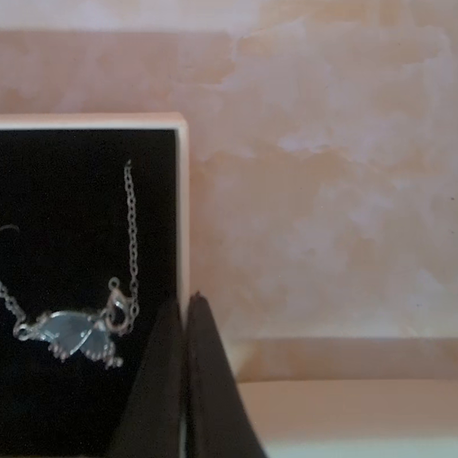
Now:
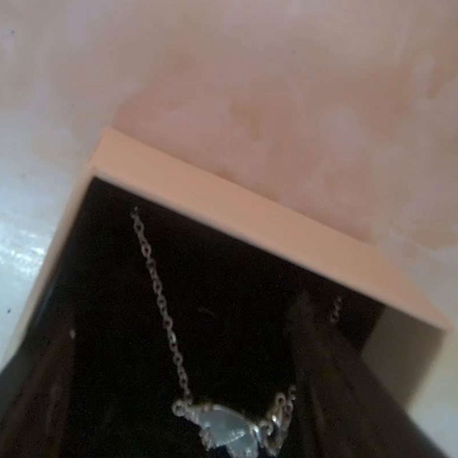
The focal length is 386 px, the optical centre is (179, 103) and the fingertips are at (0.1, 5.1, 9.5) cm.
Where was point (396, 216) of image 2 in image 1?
[172, 68]
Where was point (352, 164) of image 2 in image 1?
[115, 40]
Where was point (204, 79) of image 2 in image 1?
out of view
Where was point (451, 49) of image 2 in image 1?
out of view
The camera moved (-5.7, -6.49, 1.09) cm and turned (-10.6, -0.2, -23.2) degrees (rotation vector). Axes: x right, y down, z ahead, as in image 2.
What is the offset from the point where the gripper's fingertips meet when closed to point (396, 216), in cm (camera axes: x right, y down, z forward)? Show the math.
In image 1: (172, 68)
Lens distortion: small
Corrected for the turn = (172, 68) rotated by (10.6, 0.2, 23.2) degrees = (203, -4)
Parallax in y = -4 − 216 = -220 px
Pixels from centre = -4 − 103 = -107 px
Depth = (focal length × move down − pixels from centre × move ahead) ÷ parallax = (386 × (-6.49) − (-107) × 1.09) ÷ (-220) = (-2505.14 − (-116.63)) ÷ (-220) = -2388.51 ÷ (-220) = 10.9 cm
Right of the camera ≈ 6.1 cm
Down from the camera ≈ 3.0 cm
From the fingertips = (right, down, depth) − fingertips = (6.1, 3.0, 10.9) − (0.1, 5.1, 9.5) = (6.0, -2.1, 1.4) cm
Between the fingers? no
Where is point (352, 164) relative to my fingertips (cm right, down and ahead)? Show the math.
In image 1: (115, 40)
Lens distortion: small
Corrected for the turn = (115, 40) rotated by (10.6, 0.2, 23.2) degrees = (159, -56)
Parallax in y = -56 − 164 = -220 px
Pixels from centre = -56 − 103 = -159 px
Depth = (focal length × move down − pixels from centre × move ahead) ÷ parallax = (386 × (-6.49) − (-159) × 1.09) ÷ (-220) = (-2505.14 − (-173.31)) ÷ (-220) = -2331.83 ÷ (-220) = 10.6 cm
Right of the camera = (x − centre x) × depth ÷ focal length = (352 − 179) × 10.6 ÷ 386 = 4.8 cm
Down from the camera = (y − centre y) × depth ÷ focal length = (164 − 103) × 10.6 ÷ 386 = 1.7 cm
From the fingertips = (right, down, depth) − fingertips = (4.8, 1.7, 10.6) − (0.1, 5.1, 9.5) = (4.7, -3.4, 1.1) cm
Between the fingers? no
